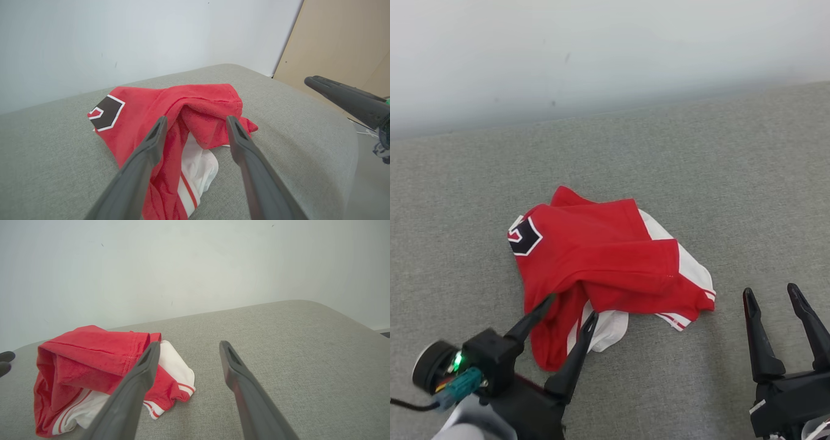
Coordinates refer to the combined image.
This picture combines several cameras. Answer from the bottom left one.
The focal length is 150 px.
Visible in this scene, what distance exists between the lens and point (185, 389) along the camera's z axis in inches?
7.57

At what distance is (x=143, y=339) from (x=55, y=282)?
23.78 inches

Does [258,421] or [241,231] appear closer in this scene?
[258,421]

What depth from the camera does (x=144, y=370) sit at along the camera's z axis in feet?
0.26

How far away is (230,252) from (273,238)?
0.14 meters

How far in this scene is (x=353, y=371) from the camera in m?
0.19

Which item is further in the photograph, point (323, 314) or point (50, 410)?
point (323, 314)

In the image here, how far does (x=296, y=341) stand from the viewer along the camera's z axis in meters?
0.26

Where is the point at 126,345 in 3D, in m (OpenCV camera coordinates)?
(-0.077, 0.018, 0.168)

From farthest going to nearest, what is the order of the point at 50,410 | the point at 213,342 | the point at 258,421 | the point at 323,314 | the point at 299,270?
the point at 299,270 > the point at 323,314 > the point at 213,342 > the point at 50,410 > the point at 258,421

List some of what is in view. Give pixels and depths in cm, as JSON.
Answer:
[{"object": "garment", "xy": [91, 360], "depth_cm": 15.7}]

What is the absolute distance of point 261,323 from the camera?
1.062 feet

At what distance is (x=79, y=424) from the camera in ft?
0.57

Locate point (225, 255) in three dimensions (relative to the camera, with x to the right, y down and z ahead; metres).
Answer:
(0.099, -0.245, 0.493)

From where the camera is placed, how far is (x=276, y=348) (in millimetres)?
247

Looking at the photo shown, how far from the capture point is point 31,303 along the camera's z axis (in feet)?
1.83

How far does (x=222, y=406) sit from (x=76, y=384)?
169 millimetres

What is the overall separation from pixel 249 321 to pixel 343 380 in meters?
0.19
